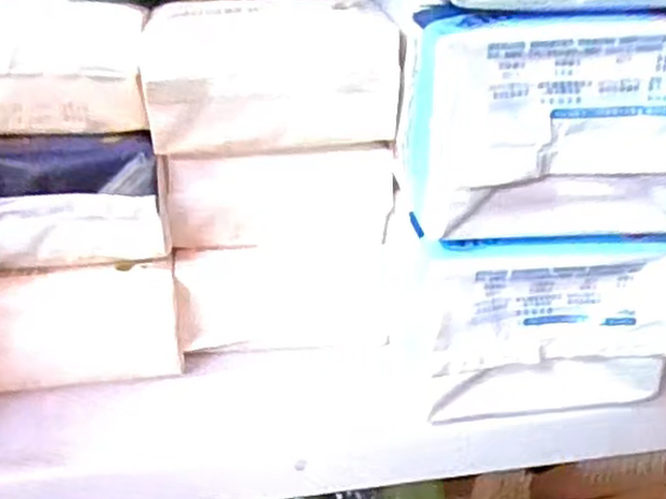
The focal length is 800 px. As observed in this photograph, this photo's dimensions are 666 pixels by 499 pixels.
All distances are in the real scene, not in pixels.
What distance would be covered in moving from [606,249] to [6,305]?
22.7cm

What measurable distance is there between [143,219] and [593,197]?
0.532 feet

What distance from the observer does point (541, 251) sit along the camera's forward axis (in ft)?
0.952

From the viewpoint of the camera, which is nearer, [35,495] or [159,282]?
[35,495]

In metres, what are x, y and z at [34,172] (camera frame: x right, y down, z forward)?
(-0.111, -0.029, 0.296)

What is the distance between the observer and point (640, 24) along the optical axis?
257mm

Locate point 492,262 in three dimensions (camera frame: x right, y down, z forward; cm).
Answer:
(5.6, 0.5, 28.6)

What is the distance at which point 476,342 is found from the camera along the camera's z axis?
0.974 feet

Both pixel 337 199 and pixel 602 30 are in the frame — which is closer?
pixel 602 30

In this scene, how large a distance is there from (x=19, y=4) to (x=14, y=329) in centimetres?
12.3

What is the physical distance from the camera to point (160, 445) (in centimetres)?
29.9

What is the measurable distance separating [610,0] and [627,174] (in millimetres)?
57

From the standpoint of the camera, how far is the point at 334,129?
0.302 m

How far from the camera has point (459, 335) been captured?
11.48 inches

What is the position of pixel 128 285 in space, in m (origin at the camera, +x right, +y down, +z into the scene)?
(-0.082, 0.015, 0.320)

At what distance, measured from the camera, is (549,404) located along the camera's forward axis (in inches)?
12.48

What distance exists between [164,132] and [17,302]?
9.0 cm

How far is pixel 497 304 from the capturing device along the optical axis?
29.3cm

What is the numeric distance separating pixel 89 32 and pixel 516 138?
158mm

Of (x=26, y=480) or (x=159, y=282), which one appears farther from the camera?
(x=159, y=282)

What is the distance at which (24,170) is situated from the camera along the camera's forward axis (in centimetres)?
29.4

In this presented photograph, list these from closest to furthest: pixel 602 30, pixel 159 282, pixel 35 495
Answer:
pixel 602 30 → pixel 35 495 → pixel 159 282

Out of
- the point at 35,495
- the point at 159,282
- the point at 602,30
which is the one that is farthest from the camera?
the point at 159,282
